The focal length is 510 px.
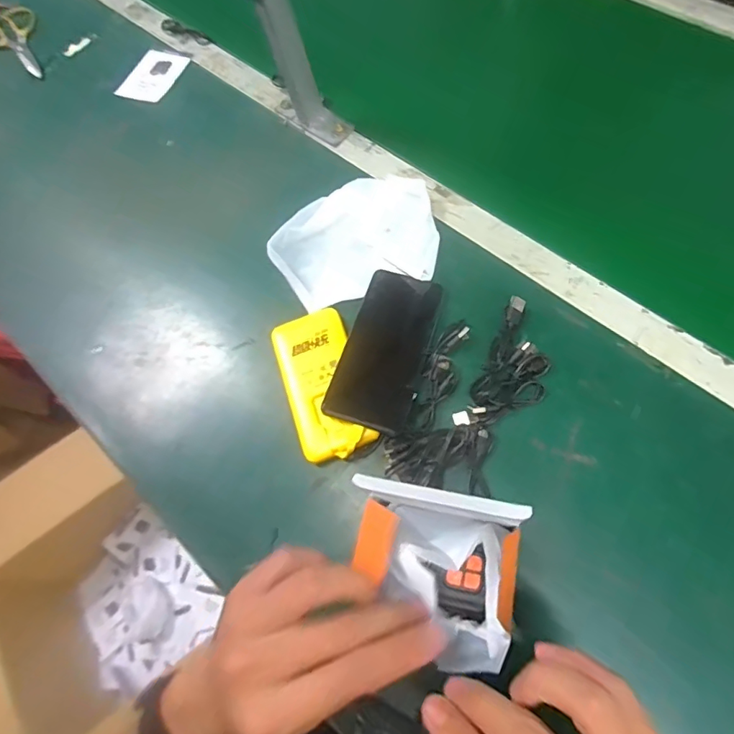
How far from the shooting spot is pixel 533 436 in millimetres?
436

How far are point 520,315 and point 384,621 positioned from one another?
29.4cm

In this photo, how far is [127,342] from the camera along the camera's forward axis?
0.532 meters

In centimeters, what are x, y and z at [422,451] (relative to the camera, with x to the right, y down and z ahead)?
(5.1, 7.1, 44.4)

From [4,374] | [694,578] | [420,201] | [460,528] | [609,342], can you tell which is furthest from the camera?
[4,374]

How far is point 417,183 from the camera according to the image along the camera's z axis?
0.510 meters

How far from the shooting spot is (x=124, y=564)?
1.138 meters

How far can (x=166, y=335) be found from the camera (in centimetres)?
52.7

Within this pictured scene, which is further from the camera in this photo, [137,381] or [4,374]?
[4,374]

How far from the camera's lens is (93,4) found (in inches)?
28.04

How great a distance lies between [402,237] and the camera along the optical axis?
1.683 feet

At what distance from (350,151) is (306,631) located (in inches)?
19.27

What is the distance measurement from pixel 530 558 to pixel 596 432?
118 millimetres

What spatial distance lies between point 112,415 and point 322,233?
0.263m

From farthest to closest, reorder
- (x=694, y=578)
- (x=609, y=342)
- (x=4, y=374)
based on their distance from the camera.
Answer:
(x=4, y=374), (x=609, y=342), (x=694, y=578)

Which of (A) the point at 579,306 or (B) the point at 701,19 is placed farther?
(B) the point at 701,19

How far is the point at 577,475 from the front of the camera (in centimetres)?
42.2

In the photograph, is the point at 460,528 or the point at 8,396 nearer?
the point at 460,528

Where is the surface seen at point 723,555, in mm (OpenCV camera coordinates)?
(272, 141, 377)

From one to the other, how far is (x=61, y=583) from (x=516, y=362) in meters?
1.069

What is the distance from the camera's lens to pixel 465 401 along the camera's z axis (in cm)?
46.1

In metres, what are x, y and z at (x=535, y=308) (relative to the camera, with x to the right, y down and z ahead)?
(0.164, -0.058, 0.472)

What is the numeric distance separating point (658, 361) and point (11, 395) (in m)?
1.244
